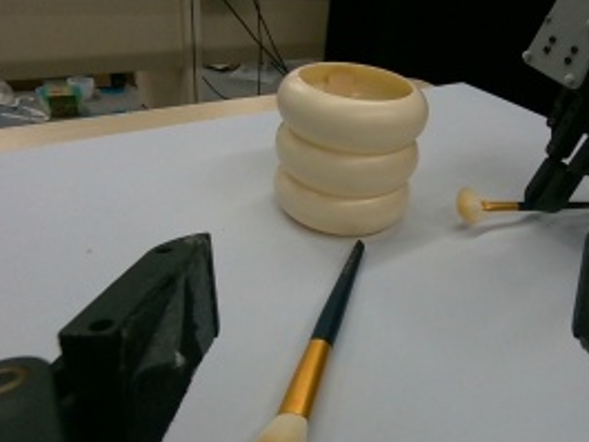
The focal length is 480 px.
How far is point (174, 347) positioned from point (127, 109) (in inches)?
89.47

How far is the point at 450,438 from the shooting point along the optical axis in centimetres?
21.4

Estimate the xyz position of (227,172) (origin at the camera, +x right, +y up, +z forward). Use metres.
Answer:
(-0.054, 0.041, 0.415)

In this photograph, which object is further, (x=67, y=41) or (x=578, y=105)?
(x=67, y=41)

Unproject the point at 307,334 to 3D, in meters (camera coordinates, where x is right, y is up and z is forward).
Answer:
(0.008, -0.062, 0.265)

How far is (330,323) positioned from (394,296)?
0.184 feet

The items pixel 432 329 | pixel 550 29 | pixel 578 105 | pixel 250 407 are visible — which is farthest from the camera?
pixel 578 105

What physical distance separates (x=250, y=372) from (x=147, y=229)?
140 mm

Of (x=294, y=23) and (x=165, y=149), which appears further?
(x=294, y=23)

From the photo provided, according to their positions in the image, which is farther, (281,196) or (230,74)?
(230,74)

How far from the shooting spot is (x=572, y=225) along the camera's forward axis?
1.255ft

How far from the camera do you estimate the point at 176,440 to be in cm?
21.0

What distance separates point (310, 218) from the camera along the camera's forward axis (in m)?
0.34

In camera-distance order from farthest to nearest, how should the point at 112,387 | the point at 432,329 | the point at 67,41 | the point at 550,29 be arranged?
the point at 67,41 → the point at 550,29 → the point at 432,329 → the point at 112,387

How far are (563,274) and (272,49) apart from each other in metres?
1.76

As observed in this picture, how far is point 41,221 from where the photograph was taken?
339 mm

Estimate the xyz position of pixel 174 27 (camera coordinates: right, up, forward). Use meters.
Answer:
(-0.399, 0.654, 1.702)

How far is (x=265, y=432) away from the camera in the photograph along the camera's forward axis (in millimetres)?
201

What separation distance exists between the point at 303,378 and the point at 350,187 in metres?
0.13

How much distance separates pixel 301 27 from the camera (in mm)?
1931

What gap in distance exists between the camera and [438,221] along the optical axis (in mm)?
372

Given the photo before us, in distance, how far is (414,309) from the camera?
11.26 inches

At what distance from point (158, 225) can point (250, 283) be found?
8.7 centimetres
